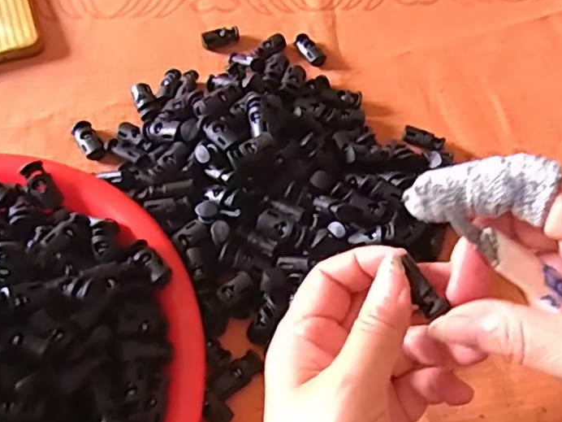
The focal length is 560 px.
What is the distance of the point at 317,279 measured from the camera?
249mm

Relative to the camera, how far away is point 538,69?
0.404m

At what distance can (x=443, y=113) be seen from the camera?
38.3 centimetres

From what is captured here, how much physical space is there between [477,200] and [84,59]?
31.5 centimetres

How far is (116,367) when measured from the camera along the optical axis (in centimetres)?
25.7

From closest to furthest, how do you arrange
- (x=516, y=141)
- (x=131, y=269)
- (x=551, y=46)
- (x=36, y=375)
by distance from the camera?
(x=36, y=375)
(x=131, y=269)
(x=516, y=141)
(x=551, y=46)

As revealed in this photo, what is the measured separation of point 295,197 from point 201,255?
0.063m

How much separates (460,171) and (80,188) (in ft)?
0.710

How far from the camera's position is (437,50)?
0.416m

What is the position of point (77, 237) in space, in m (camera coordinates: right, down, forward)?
(-0.104, 0.014, 0.293)

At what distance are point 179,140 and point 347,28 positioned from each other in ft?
0.545

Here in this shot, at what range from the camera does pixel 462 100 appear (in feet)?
1.277

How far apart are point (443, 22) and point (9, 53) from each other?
0.320m

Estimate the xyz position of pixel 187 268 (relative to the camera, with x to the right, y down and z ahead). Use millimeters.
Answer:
(-50, 31, 303)

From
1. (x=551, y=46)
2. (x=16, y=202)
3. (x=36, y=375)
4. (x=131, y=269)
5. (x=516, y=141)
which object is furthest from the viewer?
(x=551, y=46)

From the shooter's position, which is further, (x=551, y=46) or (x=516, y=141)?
(x=551, y=46)

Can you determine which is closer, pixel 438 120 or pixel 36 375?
pixel 36 375

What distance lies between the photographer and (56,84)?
1.300 ft

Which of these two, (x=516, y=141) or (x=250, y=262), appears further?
(x=516, y=141)

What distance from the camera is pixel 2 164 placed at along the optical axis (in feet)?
1.071

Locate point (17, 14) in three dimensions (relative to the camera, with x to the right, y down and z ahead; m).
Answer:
(-0.192, -0.144, 0.421)

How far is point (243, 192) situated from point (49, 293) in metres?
0.115

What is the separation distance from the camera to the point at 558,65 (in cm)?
40.6
